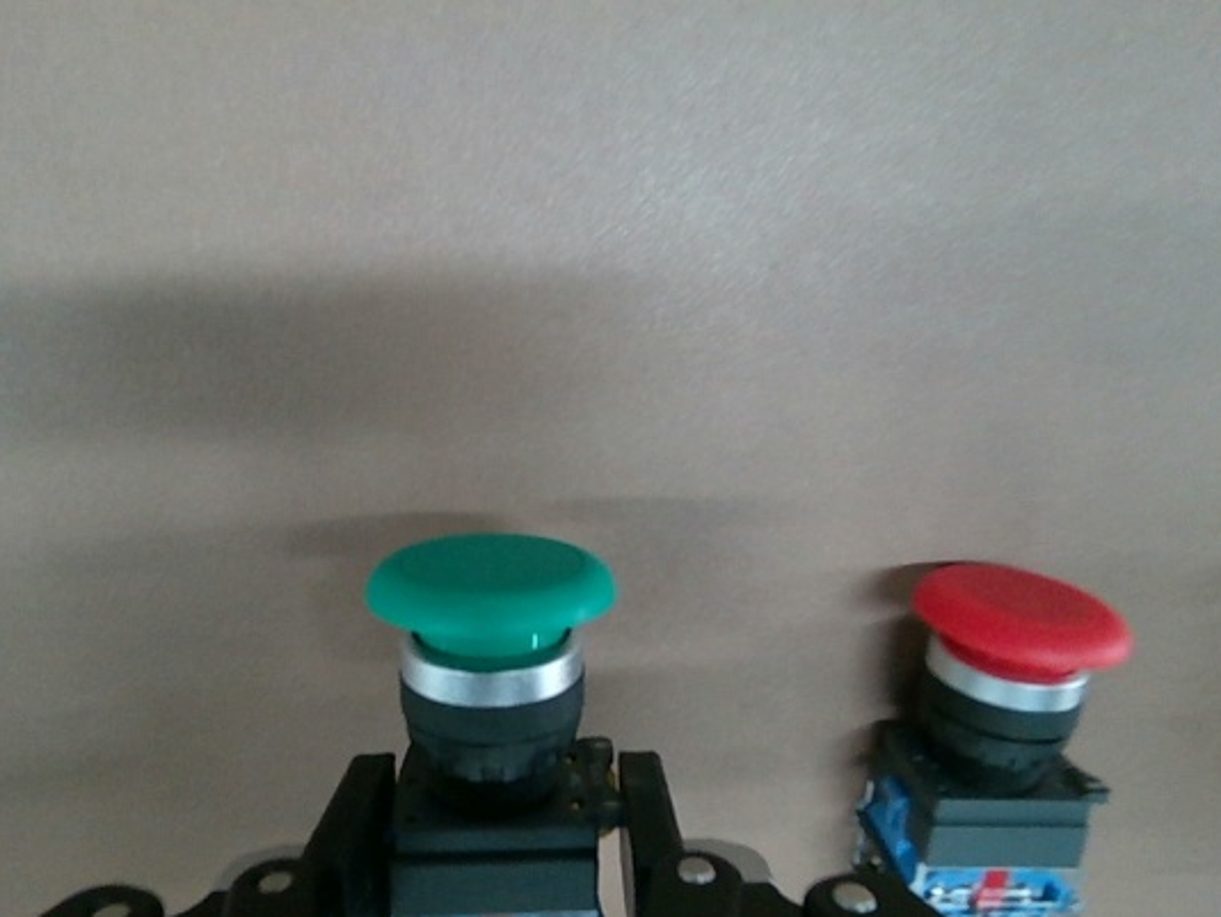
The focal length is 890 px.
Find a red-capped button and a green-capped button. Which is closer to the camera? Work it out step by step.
Red-capped button: pixel (1027, 627), depth ≈ 16.1 cm
Green-capped button: pixel (490, 600), depth ≈ 12.8 cm
Comparison: 12.8 < 16.1
Closer to the camera: green-capped button
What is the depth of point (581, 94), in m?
0.159
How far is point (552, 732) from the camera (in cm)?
13.4
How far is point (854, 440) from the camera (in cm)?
17.8
